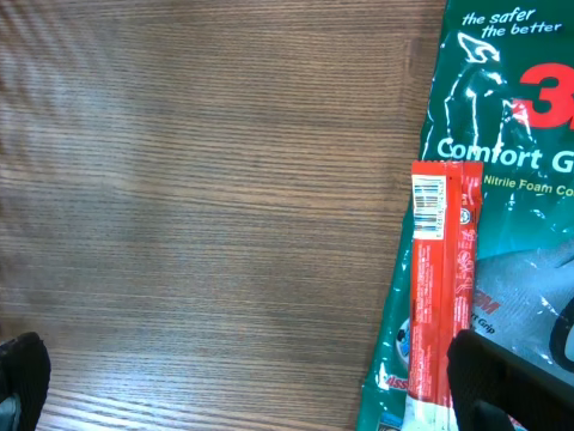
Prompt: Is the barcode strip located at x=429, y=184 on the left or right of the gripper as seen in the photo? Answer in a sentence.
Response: To reach the barcode strip located at x=429, y=184, the hand has to go right.

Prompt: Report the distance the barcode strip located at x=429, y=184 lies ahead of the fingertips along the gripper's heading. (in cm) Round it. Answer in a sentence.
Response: Along the gripper's pointing direction, the barcode strip located at x=429, y=184 lies ahead of the fingertips by 11cm.

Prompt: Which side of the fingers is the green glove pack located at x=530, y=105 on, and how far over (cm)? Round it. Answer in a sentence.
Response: The side-to-side move that centers the gripper on the green glove pack located at x=530, y=105 is 13cm right.

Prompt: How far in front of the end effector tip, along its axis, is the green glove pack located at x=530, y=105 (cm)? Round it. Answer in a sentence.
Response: Along the tool axis, the green glove pack located at x=530, y=105 sits beyond the tool tip by 12cm.

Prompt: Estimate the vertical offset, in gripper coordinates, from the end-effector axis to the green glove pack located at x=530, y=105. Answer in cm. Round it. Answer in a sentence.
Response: The gripper's vertical error to the green glove pack located at x=530, y=105, expressed in its own frame, is 4cm up.

